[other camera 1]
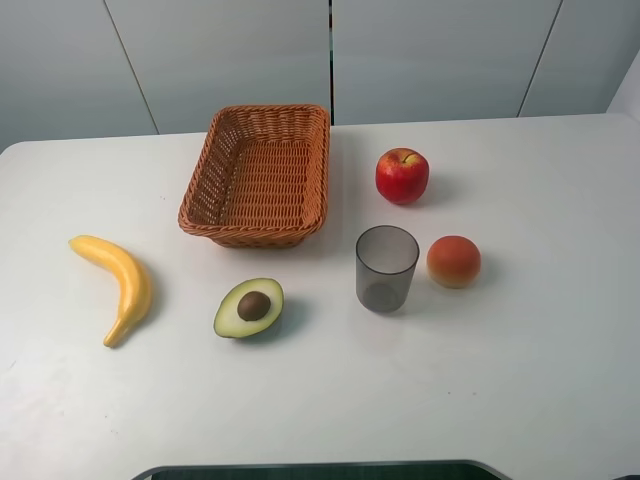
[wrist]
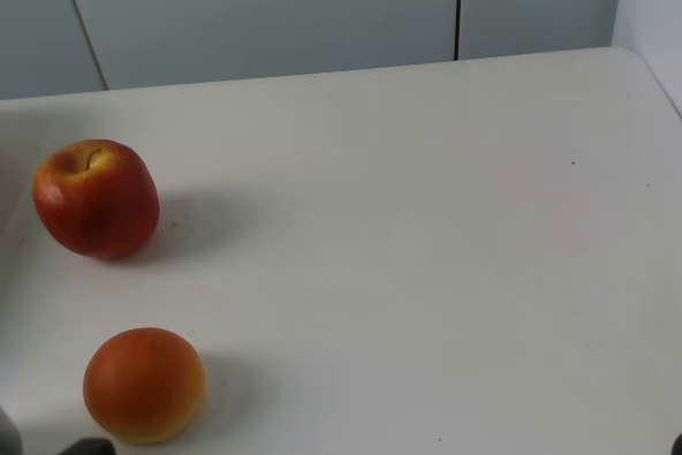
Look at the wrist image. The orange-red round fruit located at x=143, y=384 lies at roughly 0.389 m from the camera.
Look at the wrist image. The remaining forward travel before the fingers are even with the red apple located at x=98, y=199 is 0.366 m.
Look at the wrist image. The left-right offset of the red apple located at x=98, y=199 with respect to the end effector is 0.175 m left.
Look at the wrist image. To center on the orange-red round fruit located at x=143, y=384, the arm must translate left.
